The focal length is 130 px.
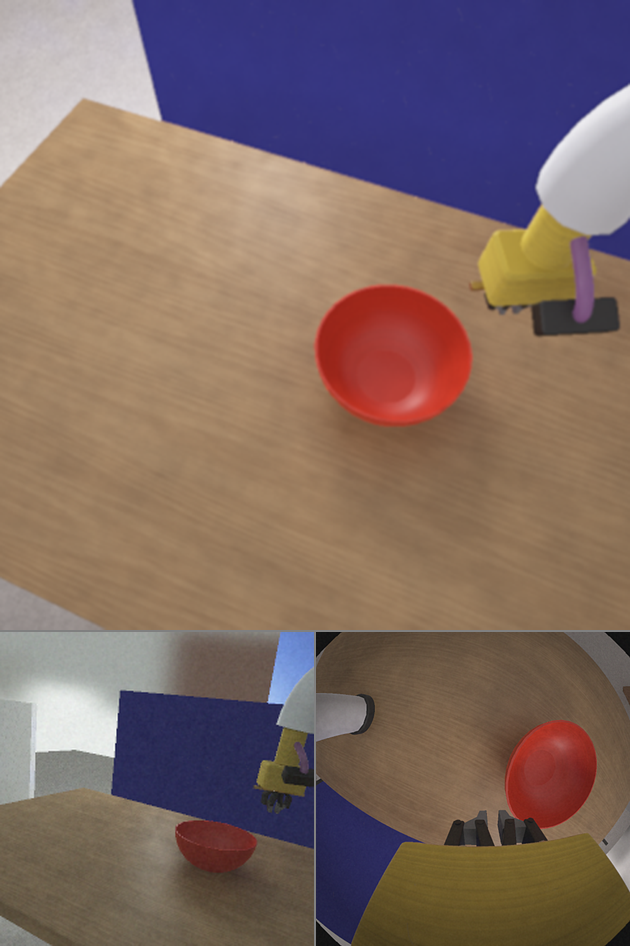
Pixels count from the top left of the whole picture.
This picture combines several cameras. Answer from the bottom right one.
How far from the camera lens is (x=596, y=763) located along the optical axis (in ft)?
0.467

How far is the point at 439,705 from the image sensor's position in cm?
17.7

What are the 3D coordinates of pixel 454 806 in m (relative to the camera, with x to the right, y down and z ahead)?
(-0.039, 0.035, 0.261)

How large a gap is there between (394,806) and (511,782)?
0.865ft

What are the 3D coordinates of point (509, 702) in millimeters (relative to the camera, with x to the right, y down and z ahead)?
(61, -145, 175)

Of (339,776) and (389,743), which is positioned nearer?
(389,743)

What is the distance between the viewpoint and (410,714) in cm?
18.0

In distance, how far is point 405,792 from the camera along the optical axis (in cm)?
24.6

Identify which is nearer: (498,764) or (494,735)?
(494,735)

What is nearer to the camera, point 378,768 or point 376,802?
point 378,768

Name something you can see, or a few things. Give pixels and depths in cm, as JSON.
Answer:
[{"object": "bowl", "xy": [550, 773], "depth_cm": 22.6}]

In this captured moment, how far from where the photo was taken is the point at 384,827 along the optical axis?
18.47 inches

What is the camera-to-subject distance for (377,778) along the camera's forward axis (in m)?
0.231

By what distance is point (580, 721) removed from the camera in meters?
0.176

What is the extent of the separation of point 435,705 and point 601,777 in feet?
1.474

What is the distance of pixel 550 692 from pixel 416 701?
0.246 metres

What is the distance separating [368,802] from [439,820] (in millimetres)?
205

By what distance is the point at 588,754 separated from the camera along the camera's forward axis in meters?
0.152
